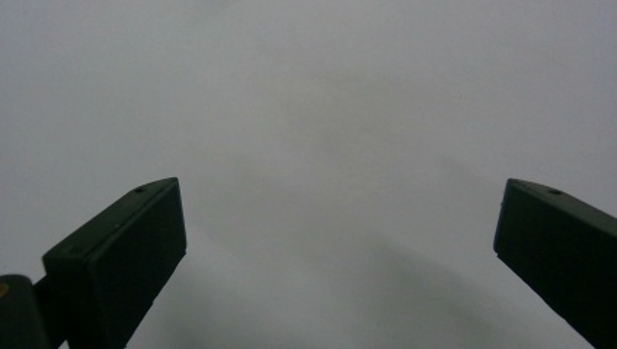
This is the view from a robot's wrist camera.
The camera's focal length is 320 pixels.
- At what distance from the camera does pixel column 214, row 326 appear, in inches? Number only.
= 5.2
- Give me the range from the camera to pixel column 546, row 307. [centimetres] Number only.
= 12.3
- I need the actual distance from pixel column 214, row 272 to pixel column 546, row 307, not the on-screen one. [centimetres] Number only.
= 13.7
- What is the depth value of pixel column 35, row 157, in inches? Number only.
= 7.0
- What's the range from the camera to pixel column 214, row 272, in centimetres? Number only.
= 14.2
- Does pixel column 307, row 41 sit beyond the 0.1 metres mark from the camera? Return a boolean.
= true
